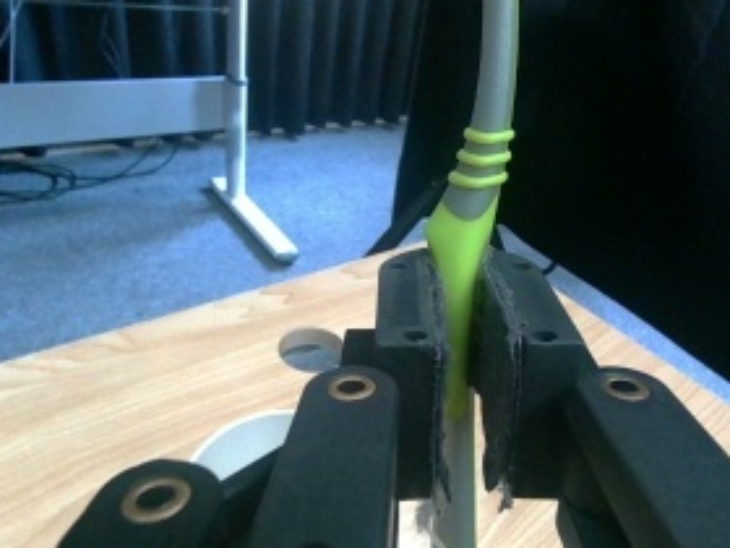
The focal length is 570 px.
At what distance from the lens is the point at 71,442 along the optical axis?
329 millimetres

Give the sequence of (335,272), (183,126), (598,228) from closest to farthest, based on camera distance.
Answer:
(335,272)
(598,228)
(183,126)

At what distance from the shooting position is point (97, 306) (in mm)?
1359

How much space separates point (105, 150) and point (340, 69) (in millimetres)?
1021

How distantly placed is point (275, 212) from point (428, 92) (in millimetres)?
629

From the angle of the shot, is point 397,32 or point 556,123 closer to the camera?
point 556,123

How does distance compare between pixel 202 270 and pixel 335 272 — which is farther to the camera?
pixel 202 270

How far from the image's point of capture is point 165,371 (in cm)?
38.3

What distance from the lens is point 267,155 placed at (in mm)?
2239

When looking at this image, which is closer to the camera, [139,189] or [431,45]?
[431,45]

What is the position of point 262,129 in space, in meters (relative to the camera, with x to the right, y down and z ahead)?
(-0.422, -0.600, 2.390)

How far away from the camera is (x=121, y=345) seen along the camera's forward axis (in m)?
0.400

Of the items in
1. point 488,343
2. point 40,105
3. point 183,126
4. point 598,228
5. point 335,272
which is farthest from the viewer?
point 183,126

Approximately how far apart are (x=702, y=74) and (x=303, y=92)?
1.648 meters

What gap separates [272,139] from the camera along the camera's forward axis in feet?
7.817

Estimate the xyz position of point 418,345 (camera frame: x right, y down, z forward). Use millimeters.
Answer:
(8, 10, 78)

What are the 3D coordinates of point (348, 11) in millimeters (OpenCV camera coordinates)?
(-67, -1091, 2377)

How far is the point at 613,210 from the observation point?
125.4cm

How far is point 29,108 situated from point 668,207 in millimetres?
1483

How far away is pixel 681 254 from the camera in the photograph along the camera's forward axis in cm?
115.3

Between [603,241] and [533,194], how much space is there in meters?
0.223

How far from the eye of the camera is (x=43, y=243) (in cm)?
153.7
